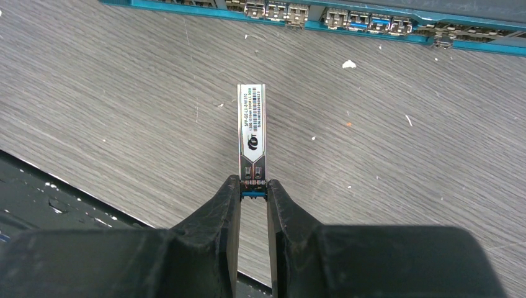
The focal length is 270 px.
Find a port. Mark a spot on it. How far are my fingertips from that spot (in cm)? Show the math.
Where the fingertips would meet: pixel (254, 185), depth ≈ 14.9 cm
Port: pixel (296, 17), depth ≈ 17.7 cm
Ahead = object depth - fingertip depth = 17.7 - 14.9 = 2.8 cm
Right of the fingertips ≈ 2.8 cm
Down from the fingertips ≈ -10.7 cm
Straight-line distance = sqrt(ahead^2 + right^2 + down^2) = sqrt(2.8^2 + 2.8^2 + (-10.7)^2) = 11.4 cm
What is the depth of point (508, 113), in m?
0.211
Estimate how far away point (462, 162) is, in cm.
21.5
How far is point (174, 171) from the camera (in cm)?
21.8
